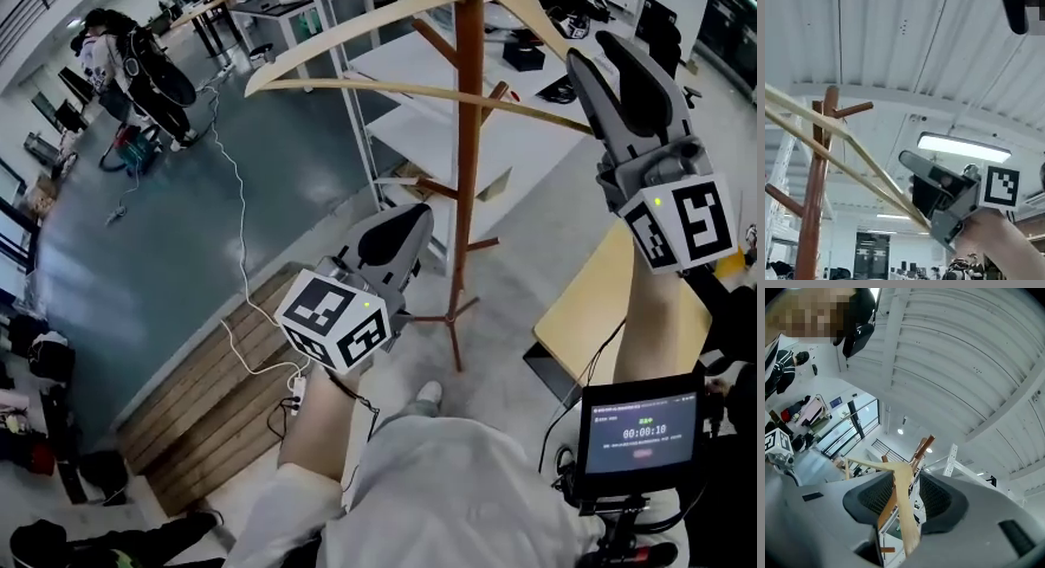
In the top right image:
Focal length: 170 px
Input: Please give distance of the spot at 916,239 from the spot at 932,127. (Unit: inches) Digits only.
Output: 164.6
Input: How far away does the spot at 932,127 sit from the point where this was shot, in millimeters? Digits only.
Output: 2258
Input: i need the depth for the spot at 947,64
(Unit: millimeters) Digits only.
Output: 1636
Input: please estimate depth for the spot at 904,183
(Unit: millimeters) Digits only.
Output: 3334
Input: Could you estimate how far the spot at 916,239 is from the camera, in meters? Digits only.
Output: 4.930
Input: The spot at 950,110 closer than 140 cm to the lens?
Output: No
